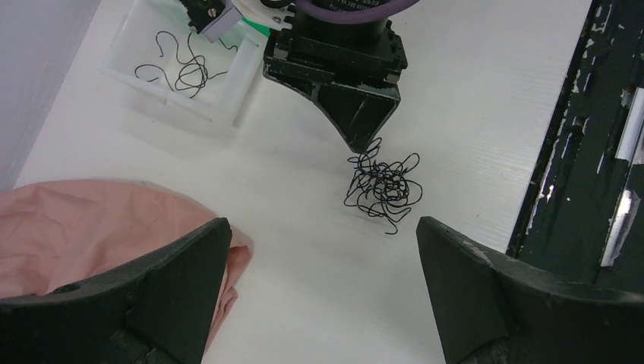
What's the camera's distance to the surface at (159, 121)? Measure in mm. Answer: Estimated at 464 millimetres.
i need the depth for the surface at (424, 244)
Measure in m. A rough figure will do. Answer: 0.14 metres or so.
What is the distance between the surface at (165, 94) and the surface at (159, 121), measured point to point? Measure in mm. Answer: Looks like 98 millimetres.
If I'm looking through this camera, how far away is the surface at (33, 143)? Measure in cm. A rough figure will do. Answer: 54 centimetres from the camera.
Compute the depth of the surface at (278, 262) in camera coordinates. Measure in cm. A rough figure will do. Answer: It's 37 centimetres away.
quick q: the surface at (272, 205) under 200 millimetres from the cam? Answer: no
